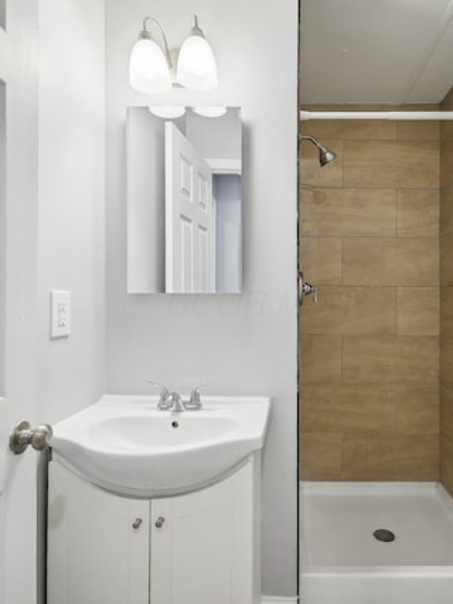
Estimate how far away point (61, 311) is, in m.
1.392
